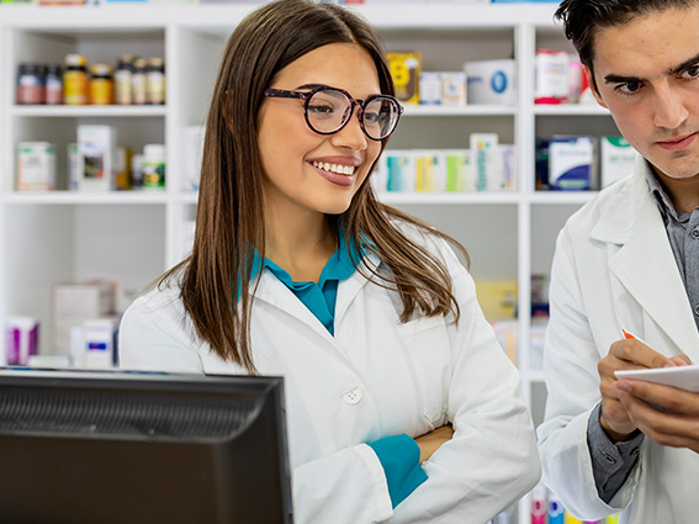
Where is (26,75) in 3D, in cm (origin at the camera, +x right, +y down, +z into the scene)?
(-119, -69, 351)

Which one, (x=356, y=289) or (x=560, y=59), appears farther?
(x=560, y=59)

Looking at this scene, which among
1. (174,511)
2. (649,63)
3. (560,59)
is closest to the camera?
(174,511)

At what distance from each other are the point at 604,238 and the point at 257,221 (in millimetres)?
590

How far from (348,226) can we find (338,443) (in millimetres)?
398

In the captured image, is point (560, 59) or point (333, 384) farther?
point (560, 59)

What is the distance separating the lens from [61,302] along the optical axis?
3.67 m

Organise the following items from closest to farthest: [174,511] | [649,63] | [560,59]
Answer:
1. [174,511]
2. [649,63]
3. [560,59]

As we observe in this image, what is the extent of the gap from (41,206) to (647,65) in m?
2.88

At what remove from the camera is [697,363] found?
53.6 inches

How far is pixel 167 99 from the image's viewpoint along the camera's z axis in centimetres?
343

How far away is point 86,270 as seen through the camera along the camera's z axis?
155 inches

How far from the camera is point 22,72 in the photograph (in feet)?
11.6

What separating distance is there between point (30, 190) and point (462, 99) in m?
1.64

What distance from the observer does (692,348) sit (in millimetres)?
1370

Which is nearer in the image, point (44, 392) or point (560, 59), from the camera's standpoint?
point (44, 392)

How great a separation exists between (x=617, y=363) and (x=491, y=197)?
1.98m

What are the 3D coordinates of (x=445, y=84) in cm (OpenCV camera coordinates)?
(35, -64, 327)

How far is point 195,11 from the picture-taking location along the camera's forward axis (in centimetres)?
337

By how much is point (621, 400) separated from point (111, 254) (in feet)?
9.88

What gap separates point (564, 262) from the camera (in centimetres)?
161

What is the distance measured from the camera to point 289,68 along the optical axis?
4.82 ft

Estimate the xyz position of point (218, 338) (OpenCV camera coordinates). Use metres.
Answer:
(-0.20, 0.12, 1.42)
